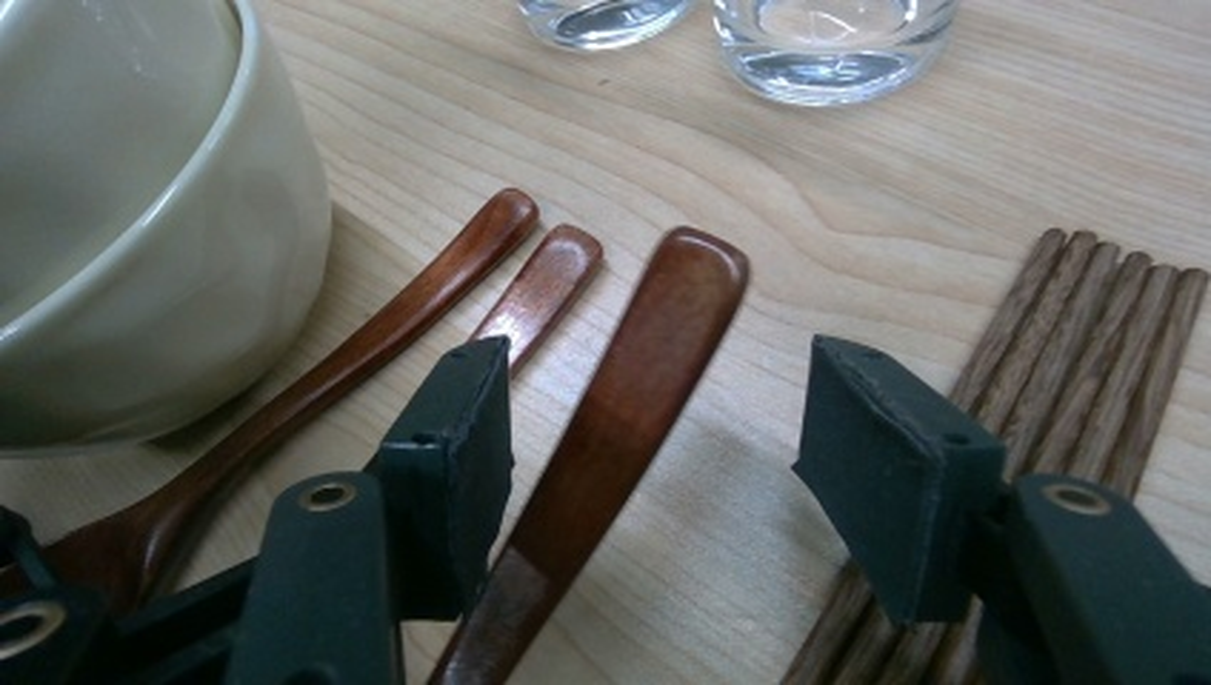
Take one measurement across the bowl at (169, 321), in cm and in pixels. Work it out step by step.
Real size ~ 8.3 cm
Opposite edges: (66, 447), (301, 117)
Size in the image = sqrt((301 - 66)**2 + (447 - 117)**2) = 405 px
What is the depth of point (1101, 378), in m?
0.119
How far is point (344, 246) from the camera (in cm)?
17.9
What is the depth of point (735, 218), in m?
0.157
